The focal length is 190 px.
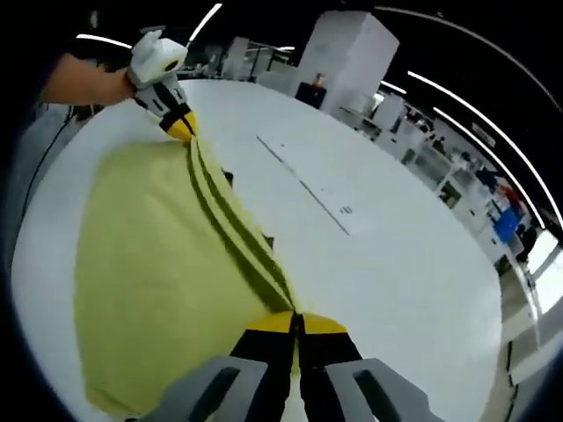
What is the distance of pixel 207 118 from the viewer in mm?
393

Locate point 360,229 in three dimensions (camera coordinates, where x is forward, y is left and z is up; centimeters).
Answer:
(24.6, -9.6, -0.6)

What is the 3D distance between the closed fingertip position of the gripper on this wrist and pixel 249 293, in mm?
43

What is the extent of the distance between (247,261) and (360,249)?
0.14m

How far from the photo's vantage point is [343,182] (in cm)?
33.1

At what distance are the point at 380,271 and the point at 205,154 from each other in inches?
11.29

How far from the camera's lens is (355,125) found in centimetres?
259.8

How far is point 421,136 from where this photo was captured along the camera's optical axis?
1.56m

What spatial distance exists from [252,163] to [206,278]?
208mm

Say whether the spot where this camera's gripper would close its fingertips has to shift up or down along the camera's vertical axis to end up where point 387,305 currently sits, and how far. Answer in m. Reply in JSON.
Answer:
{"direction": "down", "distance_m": 0.032}

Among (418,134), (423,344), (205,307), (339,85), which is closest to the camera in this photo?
(205,307)

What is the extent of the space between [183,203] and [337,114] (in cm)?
286.4

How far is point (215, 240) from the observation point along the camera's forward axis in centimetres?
16.0

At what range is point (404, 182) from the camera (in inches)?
19.12

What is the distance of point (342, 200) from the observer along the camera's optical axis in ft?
0.93

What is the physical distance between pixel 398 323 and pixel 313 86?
2.77m

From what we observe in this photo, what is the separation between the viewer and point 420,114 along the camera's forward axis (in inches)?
125.04

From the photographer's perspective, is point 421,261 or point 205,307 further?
point 421,261

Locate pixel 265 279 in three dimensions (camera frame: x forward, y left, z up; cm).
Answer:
(14.4, 2.0, -4.3)

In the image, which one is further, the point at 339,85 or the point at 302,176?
the point at 339,85

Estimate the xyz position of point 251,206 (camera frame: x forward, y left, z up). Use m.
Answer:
(0.214, 0.046, 0.022)

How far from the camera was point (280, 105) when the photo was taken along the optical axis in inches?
28.41

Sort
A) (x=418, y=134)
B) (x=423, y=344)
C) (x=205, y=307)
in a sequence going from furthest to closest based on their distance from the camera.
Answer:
1. (x=418, y=134)
2. (x=423, y=344)
3. (x=205, y=307)

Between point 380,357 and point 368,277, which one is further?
point 368,277

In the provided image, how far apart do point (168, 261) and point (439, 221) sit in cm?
57.3

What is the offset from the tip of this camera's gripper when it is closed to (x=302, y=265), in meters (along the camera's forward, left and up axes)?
(0.049, 0.000, 0.016)

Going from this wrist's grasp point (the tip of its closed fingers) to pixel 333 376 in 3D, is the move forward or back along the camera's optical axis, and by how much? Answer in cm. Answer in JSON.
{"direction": "back", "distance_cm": 8.2}
